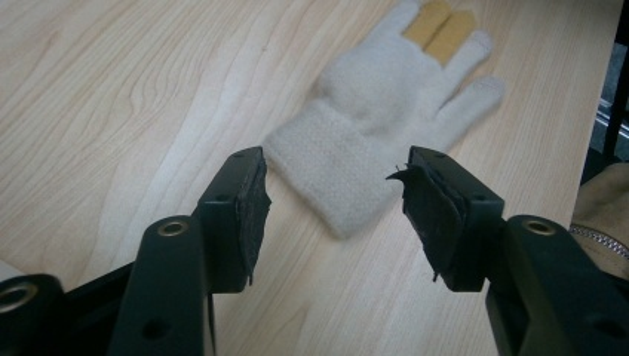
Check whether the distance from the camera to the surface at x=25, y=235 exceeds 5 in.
yes

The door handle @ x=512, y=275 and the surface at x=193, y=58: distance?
not in frame

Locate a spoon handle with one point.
no spoon handle visible

